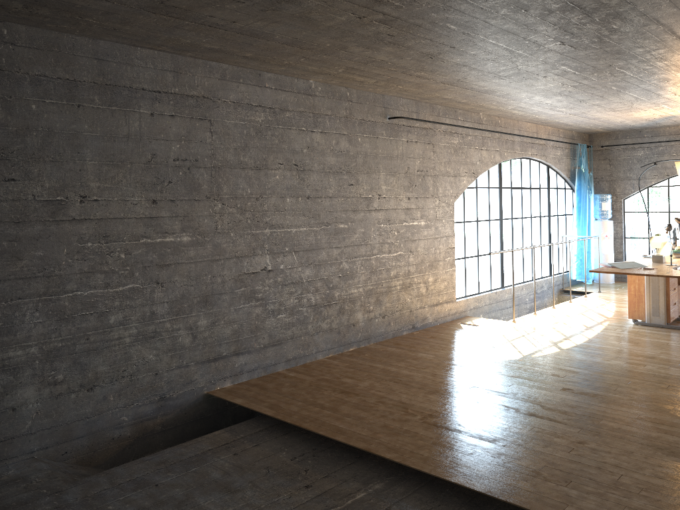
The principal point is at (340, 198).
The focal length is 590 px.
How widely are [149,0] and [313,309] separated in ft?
9.97

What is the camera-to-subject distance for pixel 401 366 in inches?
197

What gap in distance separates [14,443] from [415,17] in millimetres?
3469

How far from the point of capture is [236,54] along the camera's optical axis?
169 inches

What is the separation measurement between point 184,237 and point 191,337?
0.74 m

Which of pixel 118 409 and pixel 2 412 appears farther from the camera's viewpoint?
pixel 118 409

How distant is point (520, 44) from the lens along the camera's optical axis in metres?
4.19

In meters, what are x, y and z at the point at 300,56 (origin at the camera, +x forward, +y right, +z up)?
(4.42, -0.30, 1.07)

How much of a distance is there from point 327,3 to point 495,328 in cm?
442

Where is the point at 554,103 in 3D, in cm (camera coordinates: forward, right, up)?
(679, 248, 110)

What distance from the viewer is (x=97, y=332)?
3821 millimetres

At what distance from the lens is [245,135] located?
15.5ft

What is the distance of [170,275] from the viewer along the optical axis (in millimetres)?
4214

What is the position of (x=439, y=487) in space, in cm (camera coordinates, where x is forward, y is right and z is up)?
(304, 52, -150)

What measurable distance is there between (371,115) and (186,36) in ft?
8.04

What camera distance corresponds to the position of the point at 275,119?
4970 millimetres

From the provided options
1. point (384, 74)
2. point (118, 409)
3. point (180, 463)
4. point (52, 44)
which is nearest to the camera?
point (180, 463)

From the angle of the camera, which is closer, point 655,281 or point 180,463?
point 180,463

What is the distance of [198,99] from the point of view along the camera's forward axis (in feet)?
14.5

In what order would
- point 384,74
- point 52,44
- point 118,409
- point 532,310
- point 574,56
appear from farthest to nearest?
point 532,310, point 384,74, point 574,56, point 118,409, point 52,44

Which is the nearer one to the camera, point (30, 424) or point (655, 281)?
point (30, 424)

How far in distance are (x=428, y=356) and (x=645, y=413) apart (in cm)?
192

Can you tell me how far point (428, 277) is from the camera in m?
6.56
